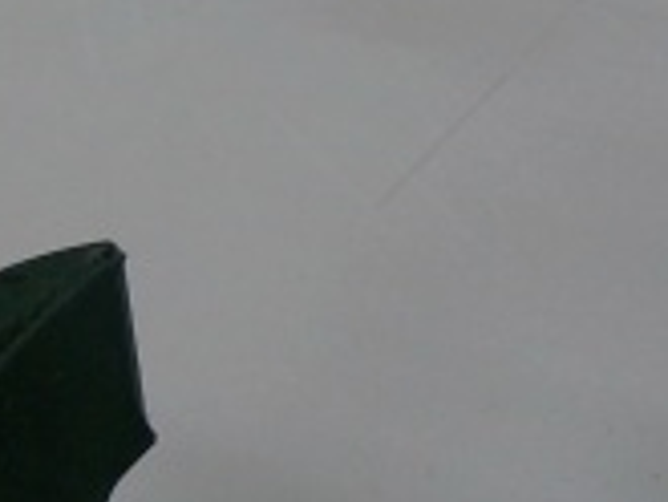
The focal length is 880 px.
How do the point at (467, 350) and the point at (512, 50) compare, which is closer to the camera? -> point at (467, 350)
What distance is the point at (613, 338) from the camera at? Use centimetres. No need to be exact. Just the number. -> 18
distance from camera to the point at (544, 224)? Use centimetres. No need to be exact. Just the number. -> 21
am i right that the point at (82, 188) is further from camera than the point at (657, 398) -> yes
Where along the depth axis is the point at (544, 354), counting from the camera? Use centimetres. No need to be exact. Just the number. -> 18
